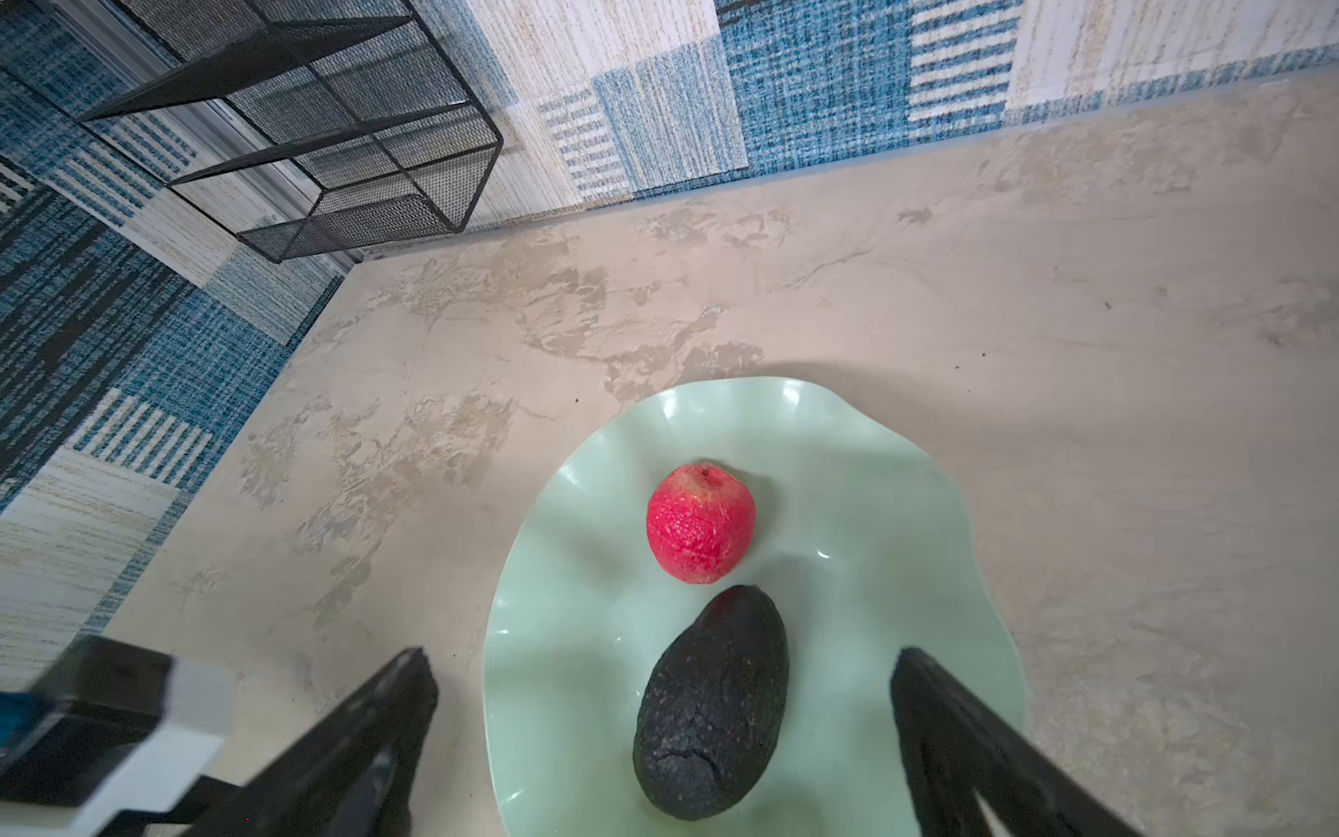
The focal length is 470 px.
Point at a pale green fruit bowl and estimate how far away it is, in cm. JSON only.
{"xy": [862, 562], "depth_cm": 23.3}
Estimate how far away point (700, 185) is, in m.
0.496
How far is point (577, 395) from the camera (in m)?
0.387
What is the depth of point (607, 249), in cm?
47.3
